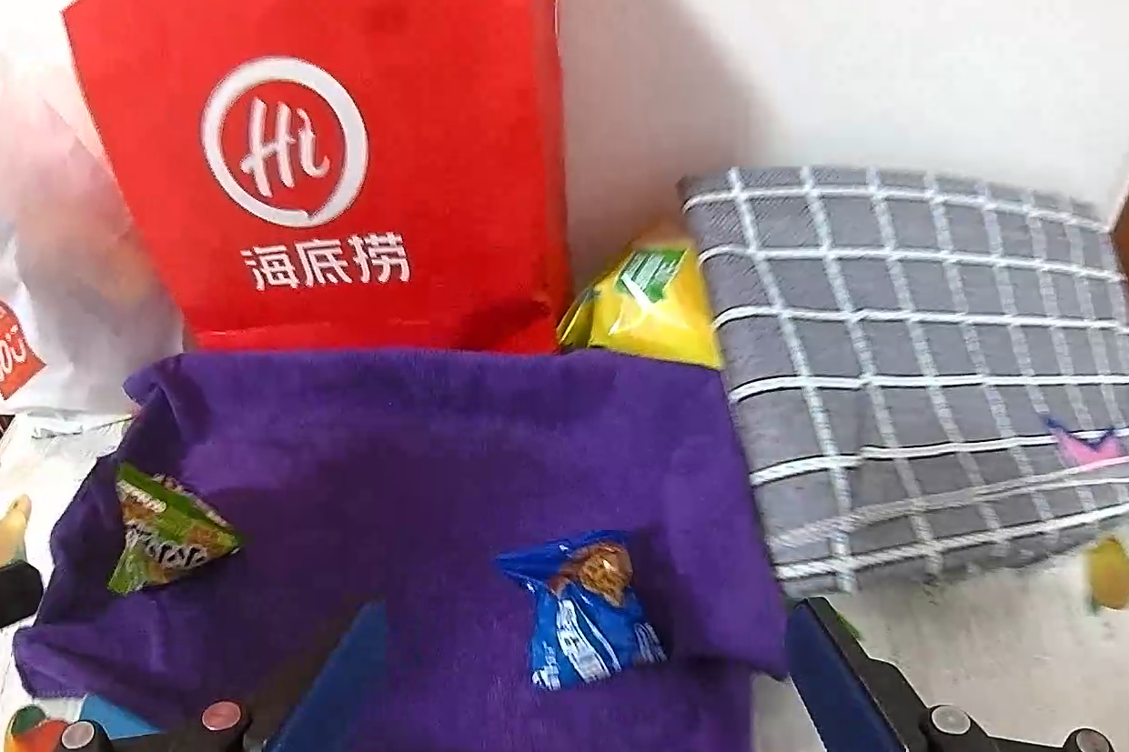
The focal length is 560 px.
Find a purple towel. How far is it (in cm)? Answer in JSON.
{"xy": [385, 474], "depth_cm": 26.7}
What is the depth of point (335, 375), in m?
0.281
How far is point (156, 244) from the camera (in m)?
0.223
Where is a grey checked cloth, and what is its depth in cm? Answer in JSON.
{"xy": [905, 325], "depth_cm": 26.1}
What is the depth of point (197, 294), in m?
0.253
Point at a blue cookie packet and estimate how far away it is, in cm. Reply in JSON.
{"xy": [592, 629], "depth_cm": 20.2}
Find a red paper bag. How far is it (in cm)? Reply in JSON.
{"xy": [325, 84], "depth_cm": 16.9}
